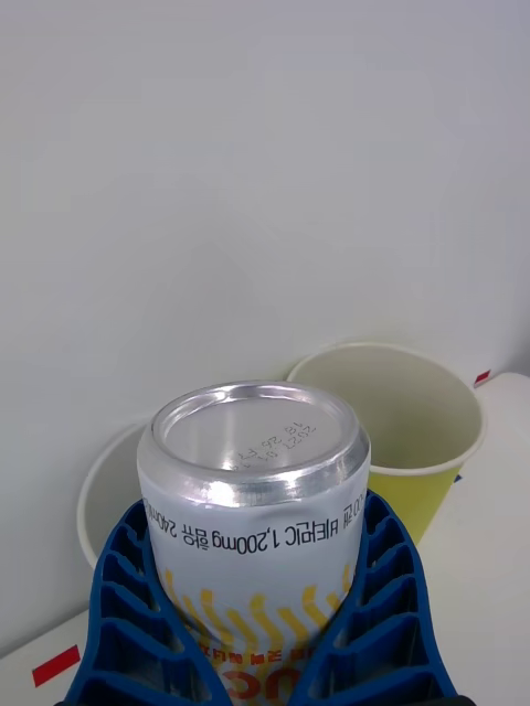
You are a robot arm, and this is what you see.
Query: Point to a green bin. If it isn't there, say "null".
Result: [414, 425]
